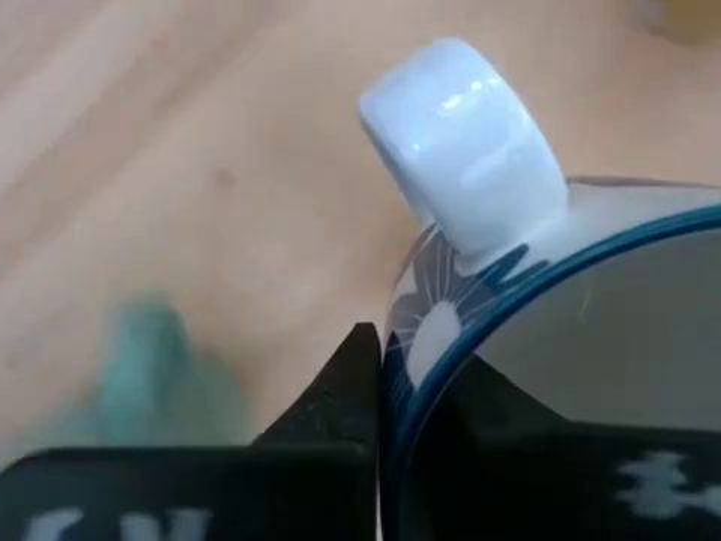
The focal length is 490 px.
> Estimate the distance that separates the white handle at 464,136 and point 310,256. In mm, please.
148 mm
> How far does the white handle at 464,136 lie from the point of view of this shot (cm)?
7.2 cm
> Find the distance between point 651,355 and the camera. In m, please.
0.120 m
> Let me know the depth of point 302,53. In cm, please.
19.7 cm
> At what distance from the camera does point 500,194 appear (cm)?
7.5 cm
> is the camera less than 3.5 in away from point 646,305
No
